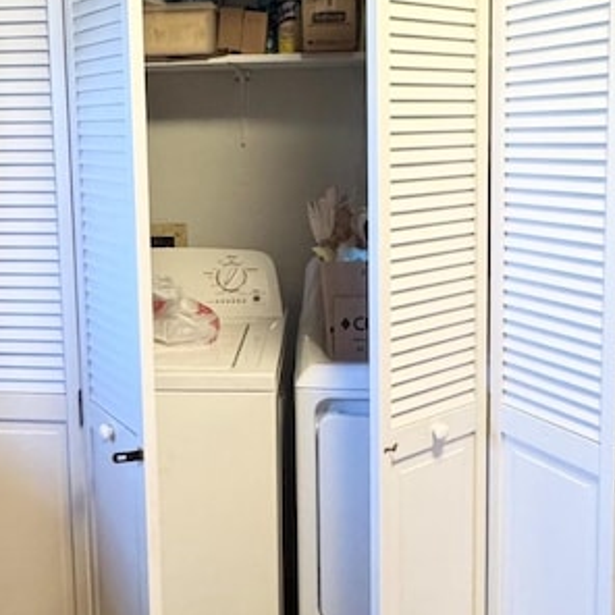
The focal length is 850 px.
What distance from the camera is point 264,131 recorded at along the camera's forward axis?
236 cm

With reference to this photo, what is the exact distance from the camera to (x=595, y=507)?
1561 millimetres

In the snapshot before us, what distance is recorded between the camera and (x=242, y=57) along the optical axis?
1976 millimetres

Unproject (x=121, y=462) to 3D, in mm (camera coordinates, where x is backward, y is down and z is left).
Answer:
(-1577, 276, 340)

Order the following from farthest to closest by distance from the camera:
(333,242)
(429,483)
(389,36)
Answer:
(333,242) > (429,483) > (389,36)

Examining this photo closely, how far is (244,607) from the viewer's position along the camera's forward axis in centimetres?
197

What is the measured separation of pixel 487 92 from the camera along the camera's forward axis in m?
1.57

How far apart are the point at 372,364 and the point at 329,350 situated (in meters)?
0.35

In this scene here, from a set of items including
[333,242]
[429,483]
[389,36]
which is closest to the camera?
[389,36]

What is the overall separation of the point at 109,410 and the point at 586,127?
100 cm

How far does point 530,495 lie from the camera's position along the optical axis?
1.69m

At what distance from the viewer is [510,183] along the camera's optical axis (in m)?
1.58

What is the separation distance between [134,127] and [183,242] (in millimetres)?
1069

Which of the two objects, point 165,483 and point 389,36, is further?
point 165,483

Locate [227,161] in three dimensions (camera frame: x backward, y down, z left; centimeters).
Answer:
(-238, -42, 23)

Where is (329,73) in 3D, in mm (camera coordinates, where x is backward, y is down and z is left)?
(-2307, -651, -61)

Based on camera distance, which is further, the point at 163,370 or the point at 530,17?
the point at 163,370

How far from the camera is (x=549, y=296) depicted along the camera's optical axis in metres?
1.55

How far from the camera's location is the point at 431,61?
1.48 metres

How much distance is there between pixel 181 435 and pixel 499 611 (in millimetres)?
729

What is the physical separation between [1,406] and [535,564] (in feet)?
3.63

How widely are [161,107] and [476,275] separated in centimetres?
114

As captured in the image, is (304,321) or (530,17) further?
(304,321)
